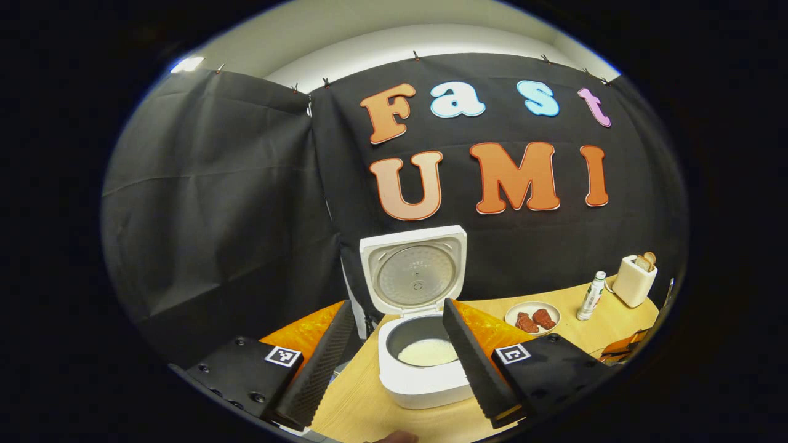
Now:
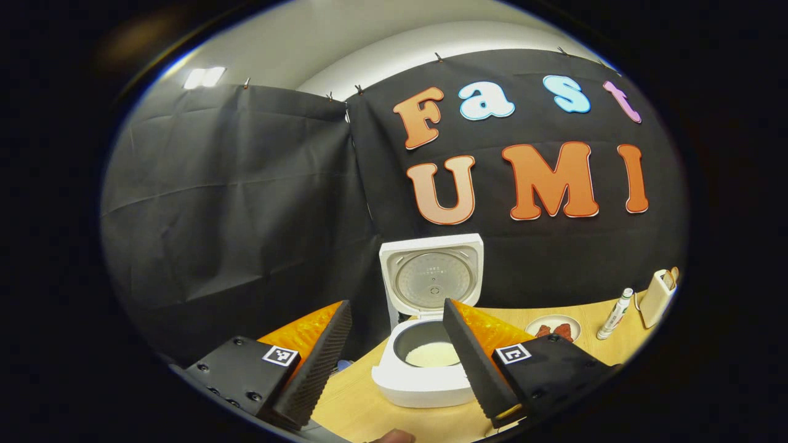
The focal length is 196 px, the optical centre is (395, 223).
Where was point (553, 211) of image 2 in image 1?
[517, 205]
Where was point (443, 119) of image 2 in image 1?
[412, 115]
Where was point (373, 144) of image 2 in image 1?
[335, 138]
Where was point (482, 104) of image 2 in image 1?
[454, 103]
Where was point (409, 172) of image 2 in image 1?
[372, 167]
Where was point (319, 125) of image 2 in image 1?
[280, 116]
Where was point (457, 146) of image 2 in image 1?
[424, 142]
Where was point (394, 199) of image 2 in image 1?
[354, 195]
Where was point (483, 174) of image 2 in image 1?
[450, 170]
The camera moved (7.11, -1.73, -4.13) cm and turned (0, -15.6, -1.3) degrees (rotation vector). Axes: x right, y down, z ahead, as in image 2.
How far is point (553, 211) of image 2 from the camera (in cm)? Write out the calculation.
Same point in image 1: (517, 205)
Lens distortion: too large to triangulate
Estimated depth ≈ 55.4 cm
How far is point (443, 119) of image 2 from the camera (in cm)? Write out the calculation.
Same point in image 1: (412, 115)
Lens distortion: too large to triangulate
Estimated depth ≈ 75.5 cm
